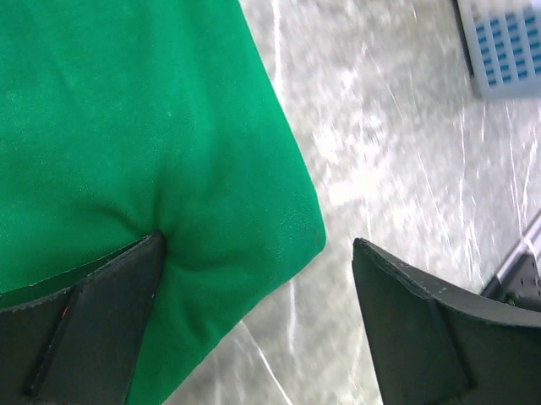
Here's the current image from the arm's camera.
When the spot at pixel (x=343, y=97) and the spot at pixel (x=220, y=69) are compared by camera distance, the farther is the spot at pixel (x=343, y=97).
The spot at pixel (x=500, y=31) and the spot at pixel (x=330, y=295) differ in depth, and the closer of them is the spot at pixel (x=330, y=295).
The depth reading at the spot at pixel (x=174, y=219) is 6.1 inches.
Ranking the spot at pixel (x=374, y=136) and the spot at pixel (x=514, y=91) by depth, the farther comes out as the spot at pixel (x=514, y=91).
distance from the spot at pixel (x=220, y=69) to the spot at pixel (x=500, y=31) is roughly 11.4 inches
